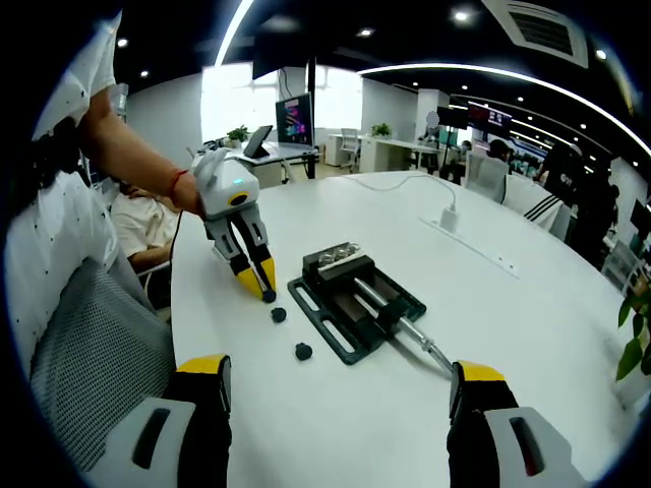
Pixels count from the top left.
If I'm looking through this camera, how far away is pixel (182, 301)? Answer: 262 millimetres
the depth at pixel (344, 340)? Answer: 236 millimetres
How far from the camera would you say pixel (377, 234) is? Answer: 447 millimetres
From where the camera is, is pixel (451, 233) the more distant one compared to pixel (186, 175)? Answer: yep
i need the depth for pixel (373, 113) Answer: 4537 millimetres
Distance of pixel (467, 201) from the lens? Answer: 722 millimetres
